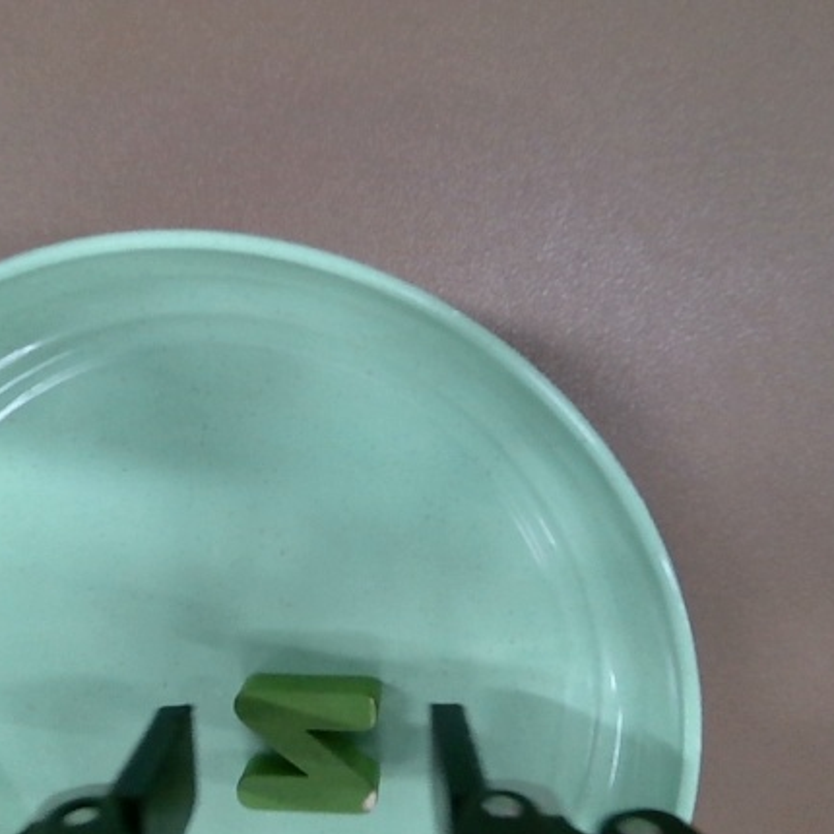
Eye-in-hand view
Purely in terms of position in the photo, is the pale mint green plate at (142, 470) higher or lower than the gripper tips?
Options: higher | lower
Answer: higher
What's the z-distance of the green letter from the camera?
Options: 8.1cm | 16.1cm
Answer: 16.1cm
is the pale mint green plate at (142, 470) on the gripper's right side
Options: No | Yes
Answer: No
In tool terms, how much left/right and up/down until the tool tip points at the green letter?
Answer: Left: 0.2cm / up: 0.7cm
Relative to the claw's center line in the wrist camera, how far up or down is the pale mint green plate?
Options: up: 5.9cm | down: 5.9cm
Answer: up: 5.9cm
